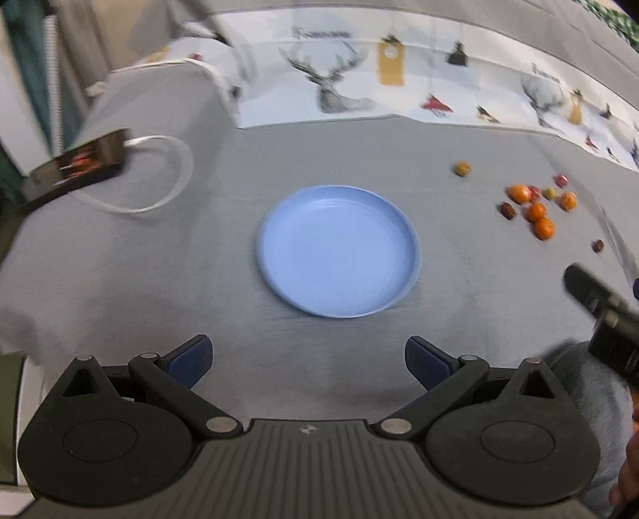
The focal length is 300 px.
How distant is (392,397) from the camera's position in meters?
0.290

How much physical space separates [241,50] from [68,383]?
64.8 cm

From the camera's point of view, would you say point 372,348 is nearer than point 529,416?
No

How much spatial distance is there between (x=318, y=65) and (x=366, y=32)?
5.40 inches

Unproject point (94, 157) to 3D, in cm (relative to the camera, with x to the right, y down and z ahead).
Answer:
(-23.6, -11.8, 24.3)

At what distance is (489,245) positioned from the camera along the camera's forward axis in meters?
0.387

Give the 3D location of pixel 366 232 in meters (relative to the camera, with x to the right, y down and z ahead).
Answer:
(0.074, -0.045, 0.390)

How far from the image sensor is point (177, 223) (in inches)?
12.38

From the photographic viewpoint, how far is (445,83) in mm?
564

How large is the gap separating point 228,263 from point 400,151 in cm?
35.9

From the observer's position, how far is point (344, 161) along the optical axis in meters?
0.477

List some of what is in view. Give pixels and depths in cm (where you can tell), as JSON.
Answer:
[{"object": "white cable", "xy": [160, 200]}, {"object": "deer-print cloth", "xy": [360, 92], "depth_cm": 57.2}, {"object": "black phone", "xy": [76, 168], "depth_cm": 23.4}, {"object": "empty light-blue plate", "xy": [338, 250], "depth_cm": 37.9}]

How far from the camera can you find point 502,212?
421 mm

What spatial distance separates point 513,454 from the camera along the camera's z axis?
0.137 ft

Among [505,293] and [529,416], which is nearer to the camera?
[529,416]

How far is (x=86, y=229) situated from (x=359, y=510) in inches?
11.71

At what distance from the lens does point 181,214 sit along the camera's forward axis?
32.4 cm
